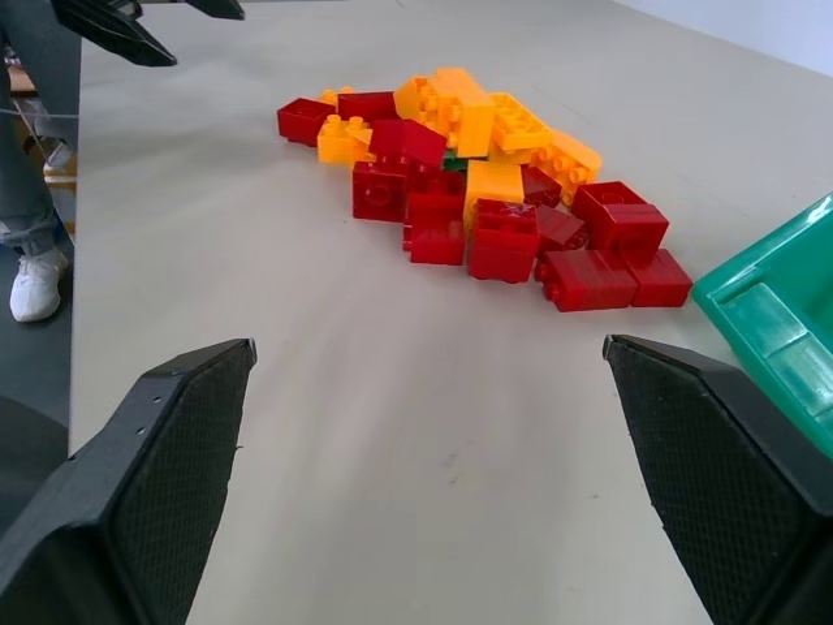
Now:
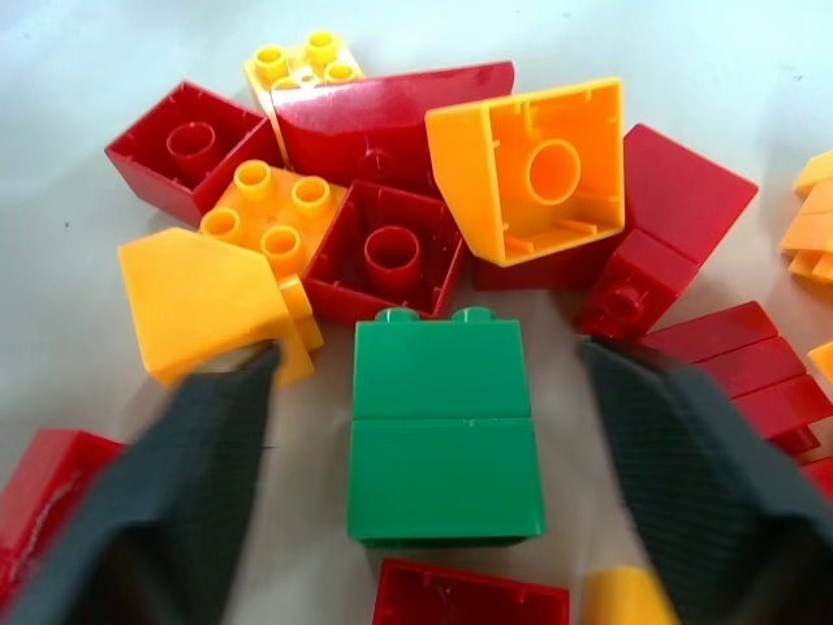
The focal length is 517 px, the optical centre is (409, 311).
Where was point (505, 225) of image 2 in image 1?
[405, 109]
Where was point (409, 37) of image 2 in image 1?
hidden
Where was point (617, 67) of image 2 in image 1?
hidden
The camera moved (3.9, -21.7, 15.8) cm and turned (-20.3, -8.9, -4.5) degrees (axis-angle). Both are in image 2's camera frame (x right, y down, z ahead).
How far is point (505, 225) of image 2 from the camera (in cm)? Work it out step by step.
In image 1: (405, 109)
Lens distortion: small
Corrected for the turn = (405, 109) rotated by (20.3, 8.9, 4.5) degrees = (525, -151)
Shift in y = -151 - 225 = -376 px
Pixels from centre = -151 - 311 = -462 px
Depth = (focal length * move down - pixels from centre * move ahead) / shift = (517 * (-21.7) - (-462) * 15.8) / (-376) = (-11218.9 - (-7299.6)) / (-376) = -3919.3 / (-376) = 10.4 cm
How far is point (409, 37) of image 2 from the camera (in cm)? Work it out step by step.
In image 1: hidden, so can't triangulate
Depth ≈ 18.6 cm
